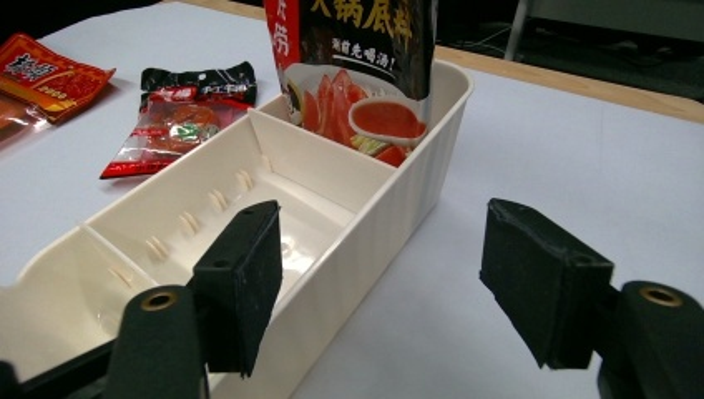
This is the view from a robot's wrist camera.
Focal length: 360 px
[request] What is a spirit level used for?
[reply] It is used to check whether a surface is perfectly horizontal or vertical.
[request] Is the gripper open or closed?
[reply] The gripper is open, with a wide gap between its jaws.
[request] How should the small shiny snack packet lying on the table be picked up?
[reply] Gently, without crushing it.
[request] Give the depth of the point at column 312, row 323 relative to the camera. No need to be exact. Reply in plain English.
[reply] 15 centimeters, roughly.
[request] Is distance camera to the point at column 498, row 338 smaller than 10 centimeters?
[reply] No.
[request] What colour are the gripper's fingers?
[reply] Black.
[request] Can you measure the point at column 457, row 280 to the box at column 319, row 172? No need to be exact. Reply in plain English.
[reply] roughly 11 centimeters
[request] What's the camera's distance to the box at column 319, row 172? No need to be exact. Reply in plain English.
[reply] 25 centimeters, roughly.
